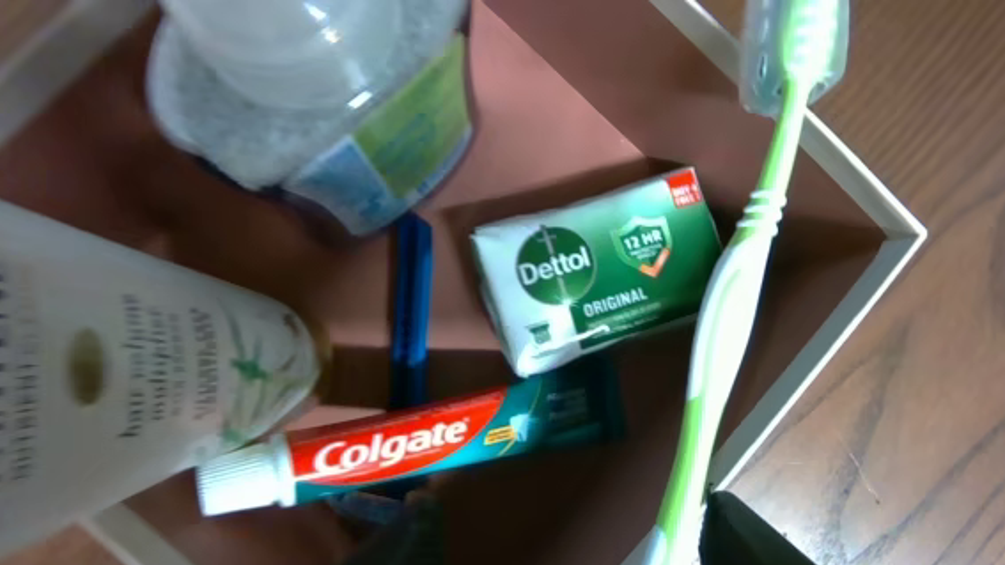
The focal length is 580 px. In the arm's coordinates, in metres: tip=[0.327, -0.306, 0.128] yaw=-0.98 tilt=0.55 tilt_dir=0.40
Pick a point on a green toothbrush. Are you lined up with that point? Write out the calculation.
Green toothbrush: pixel (794, 46)
Spot straight below the gripper: (524, 440)
Gap right in the image ~ 0.056 m
Gap up in the image ~ 0.098 m
Image right, in the arm's axes = (cos(yaw), sin(yaw)) = (cos(-0.98), sin(-0.98)) = (0.557, -0.830)
Image up, in the arm's axes = (-sin(yaw), cos(yaw)) = (0.830, 0.557)
Move = gap right * image right + gap up * image up = 0.056 * (0.557, -0.830) + 0.098 * (0.830, 0.557) = (0.113, 0.008) m
New position = tip + move = (0.327, -0.306) + (0.113, 0.008) = (0.440, -0.298) m
Distance to move = sqrt(0.113**2 + 0.008**2) = 0.113 m
Lined up (within 0.02 m)? 0.113 >= 0.02, so no
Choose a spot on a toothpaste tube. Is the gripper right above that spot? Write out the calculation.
Toothpaste tube: pixel (550, 413)
Spot straight below the gripper: (524, 440)
Gap right in the image ~ 0.010 m
Gap up in the image ~ 0.009 m
Image right, in the arm's axes = (cos(yaw), sin(yaw)) = (cos(-0.98), sin(-0.98)) = (0.557, -0.830)
Image up, in the arm's axes = (-sin(yaw), cos(yaw)) = (0.830, 0.557)
Move = gap right * image right + gap up * image up = 0.010 * (0.557, -0.830) + 0.009 * (0.830, 0.557) = (0.013, -0.003) m
New position = tip + move = (0.327, -0.306) + (0.013, -0.003) = (0.340, -0.309) m
Distance to move = sqrt(0.013**2 + (-0.003)**2) = 0.013 m
Lined up (within 0.02 m)? 0.013 < 0.02, so yes
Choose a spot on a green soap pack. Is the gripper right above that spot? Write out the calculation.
Green soap pack: pixel (594, 266)
Spot straight below the gripper: (524, 440)
Gap right in the image ~ 0.024 m
Gap up in the image ~ 0.061 m
Image right, in the arm's axes = (cos(yaw), sin(yaw)) = (cos(-0.98), sin(-0.98)) = (0.557, -0.830)
Image up, in the arm's axes = (-sin(yaw), cos(yaw)) = (0.830, 0.557)
Move = gap right * image right + gap up * image up = 0.024 * (0.557, -0.830) + 0.061 * (0.830, 0.557) = (0.064, 0.014) m
New position = tip + move = (0.327, -0.306) + (0.064, 0.014) = (0.391, -0.292) m
Distance to move = sqrt(0.064**2 + 0.014**2) = 0.066 m
Lined up (within 0.02 m)? 0.066 >= 0.02, so no
